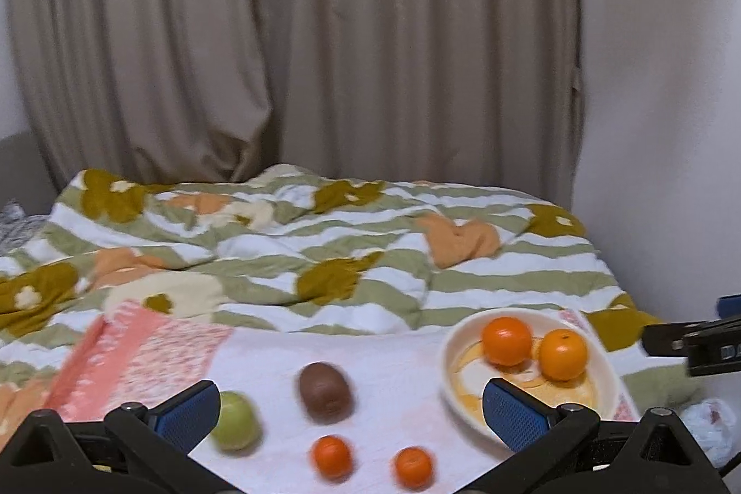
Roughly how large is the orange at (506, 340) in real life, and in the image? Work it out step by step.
Real span ≈ 5.4 cm
Opposite edges: (506, 316), (506, 366)
Span in the image = 366 − 316 = 50 px
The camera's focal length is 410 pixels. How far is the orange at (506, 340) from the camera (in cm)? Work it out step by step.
Depth = focal length × real span ÷ span in the image = 410 × 5.4 ÷ 50 = 44.3 cm
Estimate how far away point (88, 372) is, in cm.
42.8
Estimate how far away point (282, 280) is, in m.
0.892
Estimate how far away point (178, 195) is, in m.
1.154
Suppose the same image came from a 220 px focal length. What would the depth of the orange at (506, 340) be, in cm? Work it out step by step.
Depth = focal length × real span ÷ span in the image = 220 × 5.4 ÷ 50 = 23.8 cm
